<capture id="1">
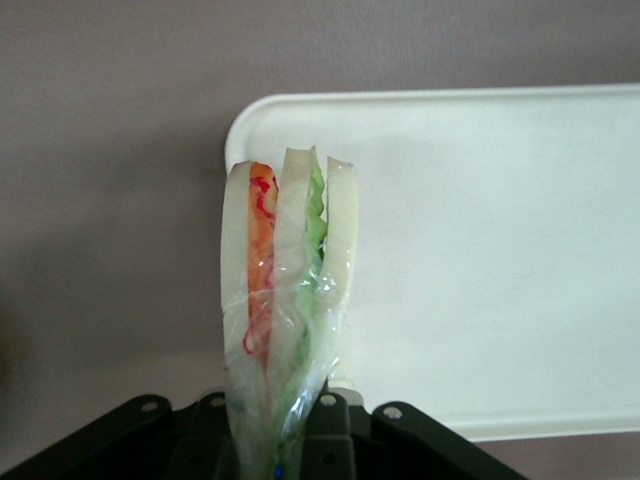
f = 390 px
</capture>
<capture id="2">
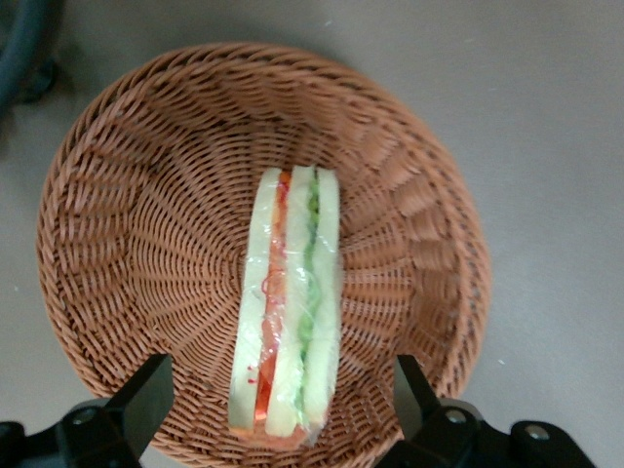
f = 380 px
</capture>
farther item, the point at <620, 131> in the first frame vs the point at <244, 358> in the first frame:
The point at <620, 131> in the first frame.
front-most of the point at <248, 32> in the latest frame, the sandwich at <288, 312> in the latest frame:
The sandwich at <288, 312> in the latest frame.
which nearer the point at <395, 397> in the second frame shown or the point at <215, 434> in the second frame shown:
The point at <395, 397> in the second frame shown.
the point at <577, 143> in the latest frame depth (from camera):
24.0 centimeters.
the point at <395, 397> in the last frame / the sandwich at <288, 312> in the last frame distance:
7.2 centimeters.
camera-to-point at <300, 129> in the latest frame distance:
25.7 centimeters.
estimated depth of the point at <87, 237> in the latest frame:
27.2 centimeters.
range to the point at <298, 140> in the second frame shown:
25.9 centimeters.
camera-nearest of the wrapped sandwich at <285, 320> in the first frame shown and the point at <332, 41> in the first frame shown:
The wrapped sandwich at <285, 320> in the first frame shown.
